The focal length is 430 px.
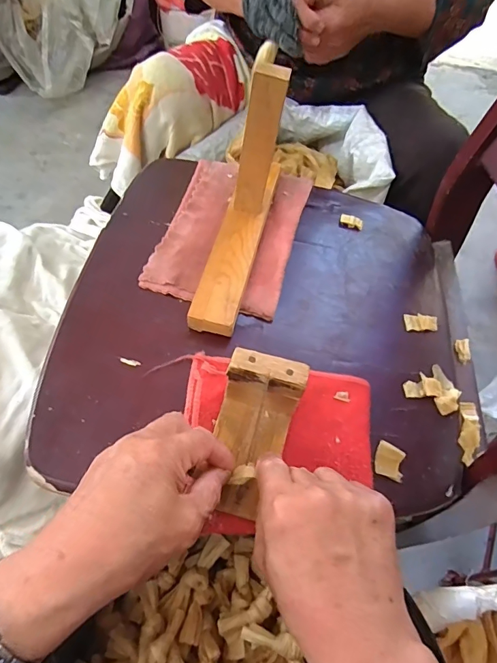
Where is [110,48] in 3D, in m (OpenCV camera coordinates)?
(-0.466, -0.956, 1.436)

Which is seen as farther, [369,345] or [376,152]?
[376,152]

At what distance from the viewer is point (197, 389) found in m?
0.394

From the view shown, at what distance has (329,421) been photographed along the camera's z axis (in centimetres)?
37.9

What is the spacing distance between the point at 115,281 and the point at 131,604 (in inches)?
12.49

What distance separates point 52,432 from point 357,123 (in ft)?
2.083

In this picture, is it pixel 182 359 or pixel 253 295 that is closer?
pixel 182 359

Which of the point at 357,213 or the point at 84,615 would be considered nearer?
the point at 84,615

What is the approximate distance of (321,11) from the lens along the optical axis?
1.749 ft

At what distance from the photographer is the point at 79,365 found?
40.3cm

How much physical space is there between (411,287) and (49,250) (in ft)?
1.848

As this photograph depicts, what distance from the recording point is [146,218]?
51.0cm

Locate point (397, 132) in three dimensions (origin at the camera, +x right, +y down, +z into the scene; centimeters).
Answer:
(22.2, -29.6, 63.1)

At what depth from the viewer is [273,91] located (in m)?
0.381

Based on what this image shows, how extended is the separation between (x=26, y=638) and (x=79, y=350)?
25.5cm

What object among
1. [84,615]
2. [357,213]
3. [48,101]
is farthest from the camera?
[48,101]

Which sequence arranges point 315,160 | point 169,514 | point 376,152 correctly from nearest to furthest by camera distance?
point 169,514
point 376,152
point 315,160

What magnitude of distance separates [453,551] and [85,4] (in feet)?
5.732

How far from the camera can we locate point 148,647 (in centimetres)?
35.1

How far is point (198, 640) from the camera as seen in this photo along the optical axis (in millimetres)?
367

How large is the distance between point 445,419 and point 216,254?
286mm

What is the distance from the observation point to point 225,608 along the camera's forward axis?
1.298 ft

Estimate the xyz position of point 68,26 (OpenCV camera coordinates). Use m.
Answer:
(-0.559, -0.947, 1.318)
